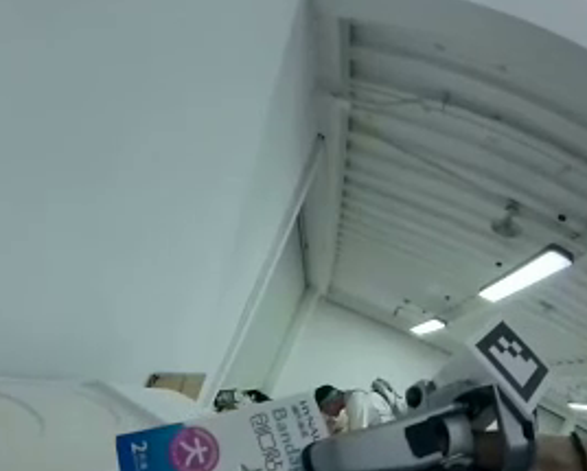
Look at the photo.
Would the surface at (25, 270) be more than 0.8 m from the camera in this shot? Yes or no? No.
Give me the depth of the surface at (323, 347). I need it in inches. 208 in.
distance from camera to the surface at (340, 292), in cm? 562 cm.
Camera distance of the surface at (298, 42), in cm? 154 cm.
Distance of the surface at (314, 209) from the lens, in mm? 3498 mm.
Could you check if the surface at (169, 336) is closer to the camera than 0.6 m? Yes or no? No.
